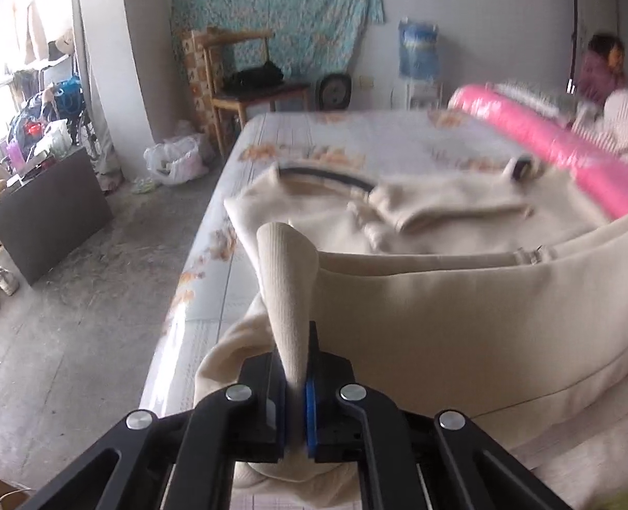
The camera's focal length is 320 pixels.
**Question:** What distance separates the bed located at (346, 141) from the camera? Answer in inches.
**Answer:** Approx. 22.6 inches.

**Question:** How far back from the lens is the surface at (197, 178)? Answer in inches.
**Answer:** Approx. 62.2 inches.

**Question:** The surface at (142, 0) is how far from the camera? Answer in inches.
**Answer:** Approx. 45.3 inches.

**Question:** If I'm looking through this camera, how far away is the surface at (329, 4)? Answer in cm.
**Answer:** Approx. 156.8 centimetres.

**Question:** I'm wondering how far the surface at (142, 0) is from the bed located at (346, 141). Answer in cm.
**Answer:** Approx. 167.4 centimetres.

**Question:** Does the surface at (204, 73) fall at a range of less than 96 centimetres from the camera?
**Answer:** Nope.

